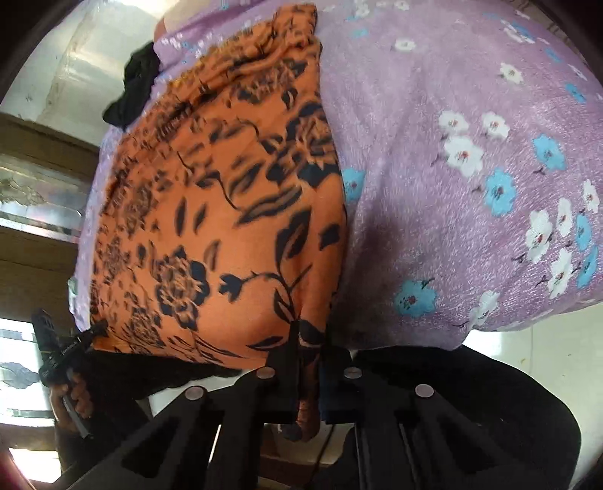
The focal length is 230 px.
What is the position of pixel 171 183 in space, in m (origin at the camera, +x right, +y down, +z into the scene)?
(-0.132, -0.080, 0.191)

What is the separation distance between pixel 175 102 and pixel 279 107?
21.1 centimetres

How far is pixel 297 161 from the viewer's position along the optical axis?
0.126 metres

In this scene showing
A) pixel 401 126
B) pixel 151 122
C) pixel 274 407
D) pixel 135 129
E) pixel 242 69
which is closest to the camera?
pixel 274 407

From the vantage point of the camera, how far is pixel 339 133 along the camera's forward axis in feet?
0.395

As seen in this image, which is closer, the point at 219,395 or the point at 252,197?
the point at 219,395

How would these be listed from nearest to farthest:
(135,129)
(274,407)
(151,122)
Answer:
(274,407), (151,122), (135,129)

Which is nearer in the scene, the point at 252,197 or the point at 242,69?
the point at 252,197

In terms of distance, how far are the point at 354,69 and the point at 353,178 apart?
9.9cm

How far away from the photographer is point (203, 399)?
6.1cm

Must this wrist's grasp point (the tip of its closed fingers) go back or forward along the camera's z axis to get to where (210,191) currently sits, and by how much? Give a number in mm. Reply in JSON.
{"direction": "forward", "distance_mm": 28}

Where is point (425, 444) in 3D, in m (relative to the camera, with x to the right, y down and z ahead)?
(0.033, 0.049, 0.043)

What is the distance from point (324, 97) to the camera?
130 millimetres

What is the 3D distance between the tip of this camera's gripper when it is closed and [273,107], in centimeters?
16.2

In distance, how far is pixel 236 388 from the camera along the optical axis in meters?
0.068

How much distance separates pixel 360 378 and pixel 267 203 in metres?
0.101

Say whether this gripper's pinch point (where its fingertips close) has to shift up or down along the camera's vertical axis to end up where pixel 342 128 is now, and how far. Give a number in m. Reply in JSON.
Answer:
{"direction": "up", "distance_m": 0.118}

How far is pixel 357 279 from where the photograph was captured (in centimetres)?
12.5

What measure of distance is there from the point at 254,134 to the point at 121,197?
288 mm

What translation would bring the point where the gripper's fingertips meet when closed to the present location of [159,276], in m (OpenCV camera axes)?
(-0.131, -0.026, 0.048)

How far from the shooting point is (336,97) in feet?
0.412

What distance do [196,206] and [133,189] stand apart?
186 millimetres

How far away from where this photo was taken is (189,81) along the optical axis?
0.221 m

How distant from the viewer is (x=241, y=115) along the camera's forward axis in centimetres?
16.6

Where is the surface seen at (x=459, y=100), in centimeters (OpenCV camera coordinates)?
(9.1, -9.6, 8.7)

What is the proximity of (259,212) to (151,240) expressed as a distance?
14.1 cm

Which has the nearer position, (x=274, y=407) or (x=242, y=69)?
(x=274, y=407)
